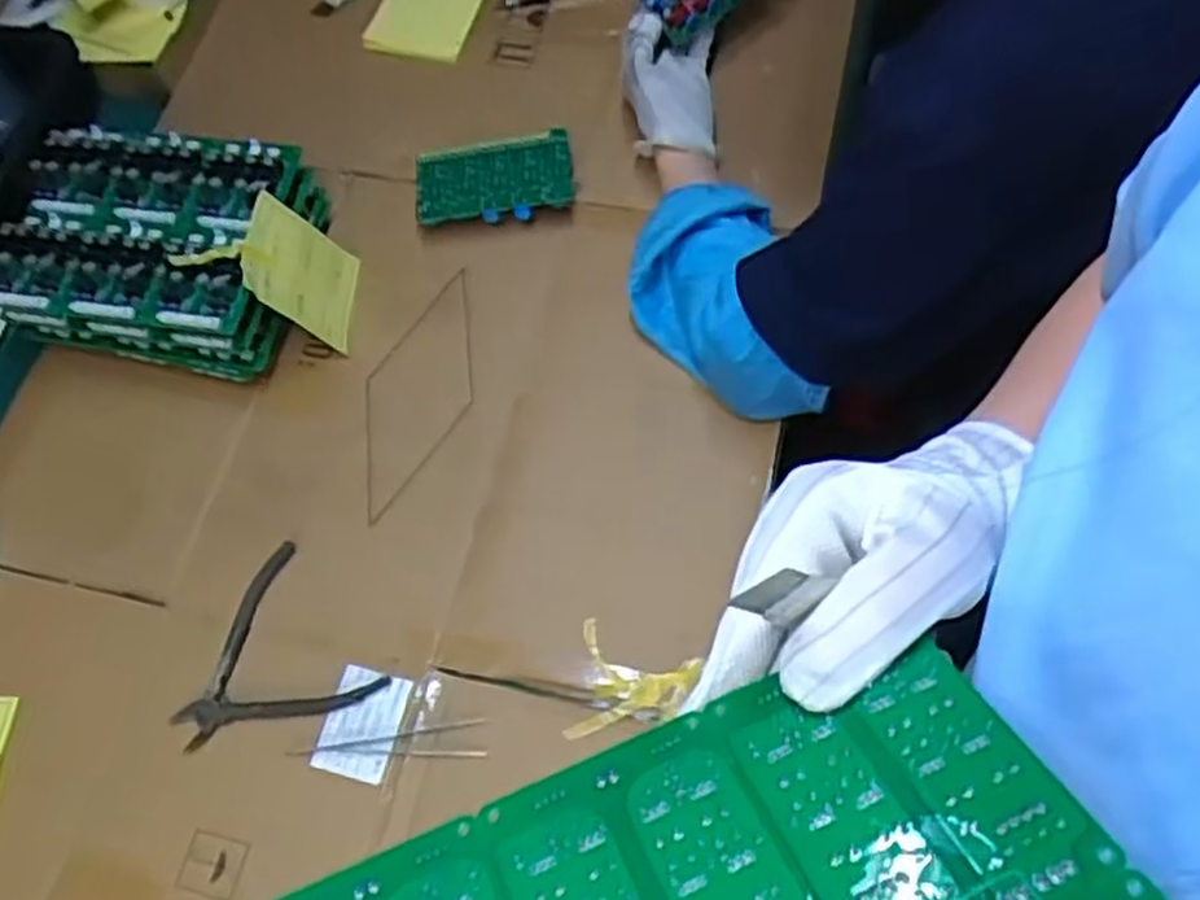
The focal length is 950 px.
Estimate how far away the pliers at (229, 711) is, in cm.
65.2
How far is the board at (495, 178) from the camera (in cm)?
78.6
